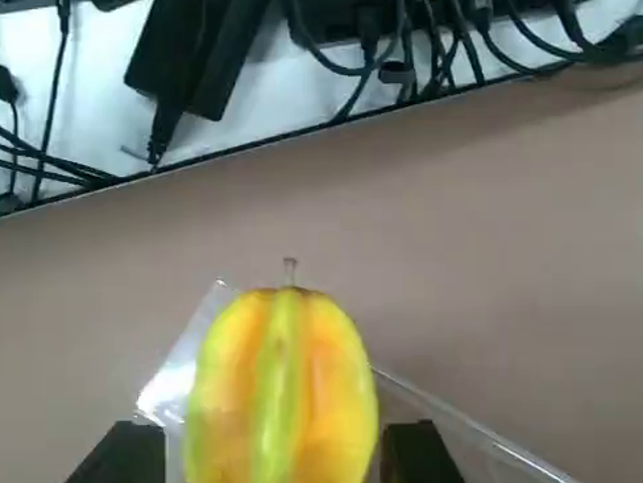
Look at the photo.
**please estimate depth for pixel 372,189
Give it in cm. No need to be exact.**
That's 41 centimeters.

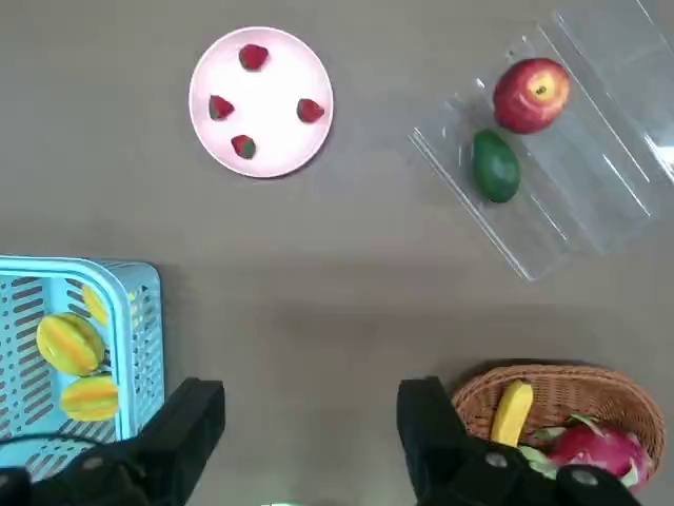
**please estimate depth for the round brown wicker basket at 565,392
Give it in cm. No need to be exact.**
That's 65 centimeters.

